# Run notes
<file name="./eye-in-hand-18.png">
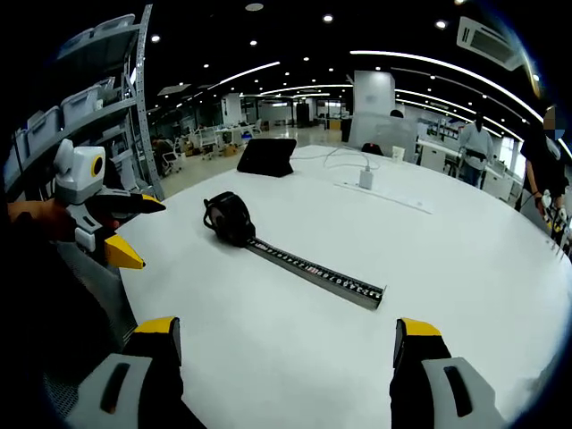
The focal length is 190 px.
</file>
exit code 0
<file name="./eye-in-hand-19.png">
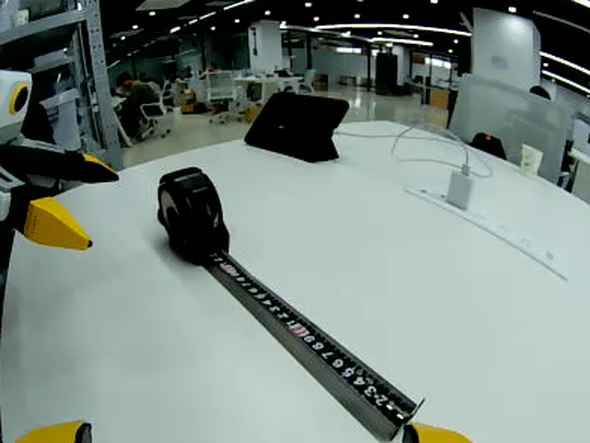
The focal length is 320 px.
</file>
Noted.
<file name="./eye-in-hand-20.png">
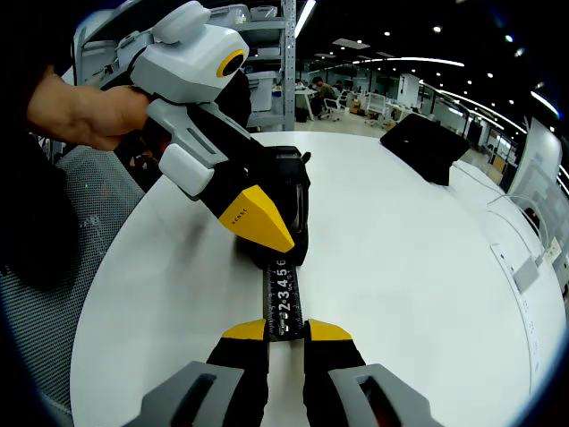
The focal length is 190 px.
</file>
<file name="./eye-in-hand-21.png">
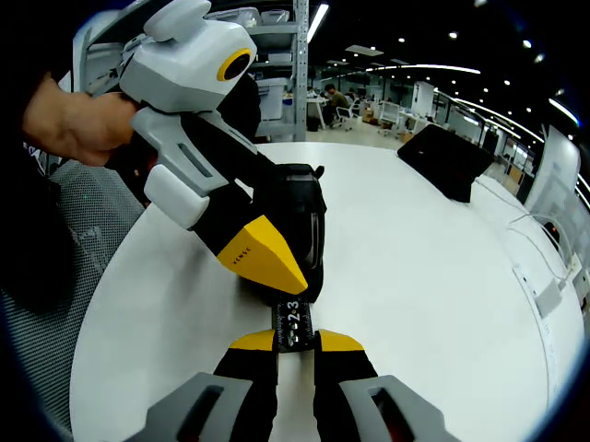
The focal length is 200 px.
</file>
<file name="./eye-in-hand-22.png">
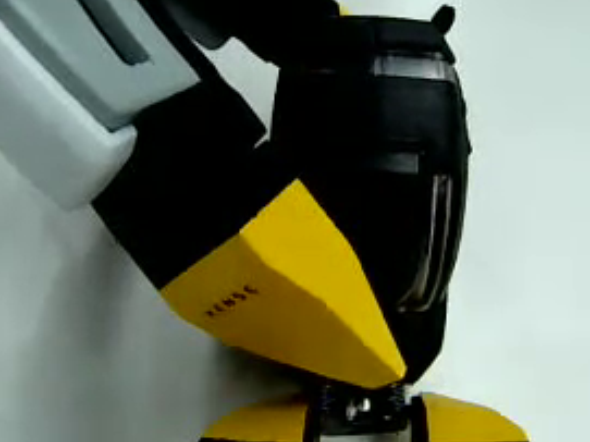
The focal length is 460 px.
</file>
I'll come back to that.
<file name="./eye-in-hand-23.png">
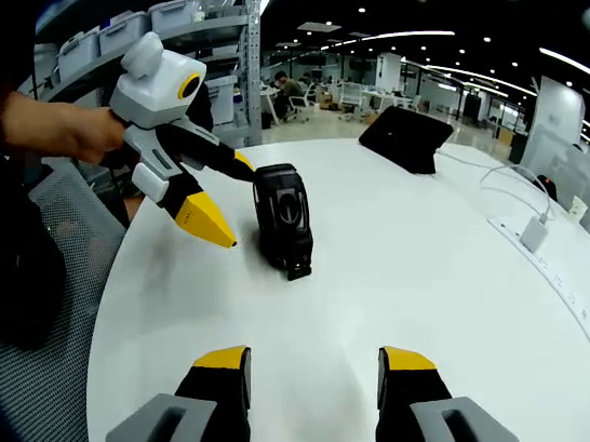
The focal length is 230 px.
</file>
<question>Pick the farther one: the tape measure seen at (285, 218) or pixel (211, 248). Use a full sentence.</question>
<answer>Measured from the camera, the farther of the tape measure seen at (285, 218) and pixel (211, 248) is pixel (211, 248).</answer>
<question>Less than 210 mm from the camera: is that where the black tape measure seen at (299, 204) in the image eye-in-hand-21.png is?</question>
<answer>yes</answer>
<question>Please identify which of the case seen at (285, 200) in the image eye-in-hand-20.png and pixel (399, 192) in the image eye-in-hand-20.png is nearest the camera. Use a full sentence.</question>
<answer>Measured from the camera, the closer of the case seen at (285, 200) in the image eye-in-hand-20.png and pixel (399, 192) in the image eye-in-hand-20.png is the case seen at (285, 200) in the image eye-in-hand-20.png.</answer>
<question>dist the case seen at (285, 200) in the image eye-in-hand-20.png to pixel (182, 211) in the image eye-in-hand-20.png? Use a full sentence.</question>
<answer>From the case seen at (285, 200) in the image eye-in-hand-20.png to pixel (182, 211) in the image eye-in-hand-20.png it is 171 mm.</answer>
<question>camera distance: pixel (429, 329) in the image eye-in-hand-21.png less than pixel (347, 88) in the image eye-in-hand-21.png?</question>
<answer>yes</answer>
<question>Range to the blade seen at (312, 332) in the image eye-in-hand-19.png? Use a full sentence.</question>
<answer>The distance from the camera to the blade seen at (312, 332) in the image eye-in-hand-19.png is 222 mm.</answer>
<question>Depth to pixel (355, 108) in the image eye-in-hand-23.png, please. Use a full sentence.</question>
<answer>Along the camera's viewing axis, pixel (355, 108) in the image eye-in-hand-23.png is 4338 mm out.</answer>
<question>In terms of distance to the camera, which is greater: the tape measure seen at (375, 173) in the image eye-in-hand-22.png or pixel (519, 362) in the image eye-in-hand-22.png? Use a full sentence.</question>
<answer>Comparing the tape measure seen at (375, 173) in the image eye-in-hand-22.png with pixel (519, 362) in the image eye-in-hand-22.png, the object at greater depth is pixel (519, 362) in the image eye-in-hand-22.png.</answer>
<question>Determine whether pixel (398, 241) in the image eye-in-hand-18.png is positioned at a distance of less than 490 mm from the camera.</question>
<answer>yes</answer>
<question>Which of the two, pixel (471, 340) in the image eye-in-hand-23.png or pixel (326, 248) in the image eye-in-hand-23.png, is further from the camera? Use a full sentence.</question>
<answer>Comparing pixel (471, 340) in the image eye-in-hand-23.png with pixel (326, 248) in the image eye-in-hand-23.png, the object at greater depth is pixel (326, 248) in the image eye-in-hand-23.png.</answer>
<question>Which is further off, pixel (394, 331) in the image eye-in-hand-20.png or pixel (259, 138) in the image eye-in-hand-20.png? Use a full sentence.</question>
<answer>Ranking pixel (394, 331) in the image eye-in-hand-20.png and pixel (259, 138) in the image eye-in-hand-20.png by depth, the farther comes out as pixel (259, 138) in the image eye-in-hand-20.png.</answer>
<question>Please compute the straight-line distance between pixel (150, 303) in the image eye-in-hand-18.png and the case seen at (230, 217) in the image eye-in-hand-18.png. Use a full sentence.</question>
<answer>The real-world distance between pixel (150, 303) in the image eye-in-hand-18.png and the case seen at (230, 217) in the image eye-in-hand-18.png is approximately 195 mm.</answer>
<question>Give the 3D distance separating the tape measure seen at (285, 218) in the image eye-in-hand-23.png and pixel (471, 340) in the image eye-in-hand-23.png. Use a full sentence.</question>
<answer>The tape measure seen at (285, 218) in the image eye-in-hand-23.png and pixel (471, 340) in the image eye-in-hand-23.png sit about 210 mm from each other.</answer>
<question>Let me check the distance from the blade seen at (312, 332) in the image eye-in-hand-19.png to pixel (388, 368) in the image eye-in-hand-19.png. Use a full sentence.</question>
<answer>The estimated distance from pixel (388, 368) in the image eye-in-hand-19.png to the blade seen at (312, 332) in the image eye-in-hand-19.png is 63 mm.</answer>
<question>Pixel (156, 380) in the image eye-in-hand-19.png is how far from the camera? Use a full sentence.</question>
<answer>Measured from the camera, pixel (156, 380) in the image eye-in-hand-19.png is 184 mm away.</answer>
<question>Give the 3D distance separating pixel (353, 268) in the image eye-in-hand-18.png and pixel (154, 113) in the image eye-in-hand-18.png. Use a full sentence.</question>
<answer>In the real scene, pixel (353, 268) in the image eye-in-hand-18.png and pixel (154, 113) in the image eye-in-hand-18.png are separated by 6793 mm, point to point.</answer>
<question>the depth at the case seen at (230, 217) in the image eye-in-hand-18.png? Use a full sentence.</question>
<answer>The case seen at (230, 217) in the image eye-in-hand-18.png appears at a camera distance of 299 mm.</answer>
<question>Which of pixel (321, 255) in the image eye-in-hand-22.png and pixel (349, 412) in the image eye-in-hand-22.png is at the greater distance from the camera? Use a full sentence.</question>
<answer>Ranking pixel (321, 255) in the image eye-in-hand-22.png and pixel (349, 412) in the image eye-in-hand-22.png by depth, the farther comes out as pixel (349, 412) in the image eye-in-hand-22.png.</answer>
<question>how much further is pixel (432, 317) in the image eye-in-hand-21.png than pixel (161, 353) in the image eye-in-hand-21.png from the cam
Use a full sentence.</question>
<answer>The front-to-back separation from pixel (161, 353) in the image eye-in-hand-21.png back to pixel (432, 317) in the image eye-in-hand-21.png is 27 mm.</answer>
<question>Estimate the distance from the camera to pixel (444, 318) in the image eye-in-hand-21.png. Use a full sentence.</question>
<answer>The scene depth at pixel (444, 318) in the image eye-in-hand-21.png is 129 mm.</answer>
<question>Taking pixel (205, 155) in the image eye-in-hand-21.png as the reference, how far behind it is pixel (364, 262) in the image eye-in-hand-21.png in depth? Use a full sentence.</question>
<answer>Taking pixel (205, 155) in the image eye-in-hand-21.png as the reference, pixel (364, 262) in the image eye-in-hand-21.png is farther away by 81 mm.</answer>
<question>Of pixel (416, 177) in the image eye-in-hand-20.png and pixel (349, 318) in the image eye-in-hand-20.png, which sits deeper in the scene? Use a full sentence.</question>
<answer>Between pixel (416, 177) in the image eye-in-hand-20.png and pixel (349, 318) in the image eye-in-hand-20.png, the one lying at greater depth is pixel (416, 177) in the image eye-in-hand-20.png.</answer>
